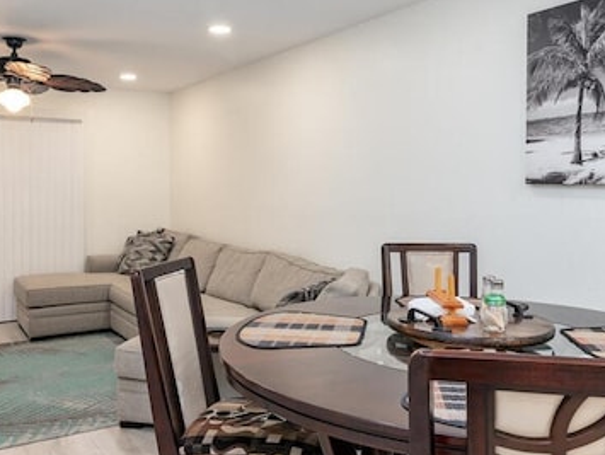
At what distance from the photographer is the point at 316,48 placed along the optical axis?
4.30 meters

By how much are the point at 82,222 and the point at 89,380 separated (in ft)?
8.40

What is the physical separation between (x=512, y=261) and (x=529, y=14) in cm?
122

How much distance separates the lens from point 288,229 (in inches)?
187

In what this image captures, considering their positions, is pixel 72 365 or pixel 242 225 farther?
pixel 242 225

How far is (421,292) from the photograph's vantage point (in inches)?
114

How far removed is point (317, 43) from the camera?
169 inches

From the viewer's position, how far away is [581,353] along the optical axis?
168cm

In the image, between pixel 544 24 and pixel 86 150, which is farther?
pixel 86 150

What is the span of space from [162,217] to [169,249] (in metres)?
0.77

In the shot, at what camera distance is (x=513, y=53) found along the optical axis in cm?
296

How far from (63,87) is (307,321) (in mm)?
3026

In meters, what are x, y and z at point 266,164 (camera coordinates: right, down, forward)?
(-0.30, -0.54, 4.96)

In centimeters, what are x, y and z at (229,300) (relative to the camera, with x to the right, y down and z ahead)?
(-60, 59, 481)

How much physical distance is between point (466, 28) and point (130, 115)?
4321mm

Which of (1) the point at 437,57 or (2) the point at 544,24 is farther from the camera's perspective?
(1) the point at 437,57

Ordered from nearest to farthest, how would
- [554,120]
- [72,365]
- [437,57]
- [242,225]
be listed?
[554,120] < [437,57] < [72,365] < [242,225]

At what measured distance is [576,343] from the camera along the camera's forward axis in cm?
179

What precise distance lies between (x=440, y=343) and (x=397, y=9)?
2.48 metres

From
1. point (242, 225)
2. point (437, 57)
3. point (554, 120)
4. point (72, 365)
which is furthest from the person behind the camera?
point (242, 225)

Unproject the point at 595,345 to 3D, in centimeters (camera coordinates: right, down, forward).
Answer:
(85, 34, 176)

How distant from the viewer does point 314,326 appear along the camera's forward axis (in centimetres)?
202

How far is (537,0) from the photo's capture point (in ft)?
9.31
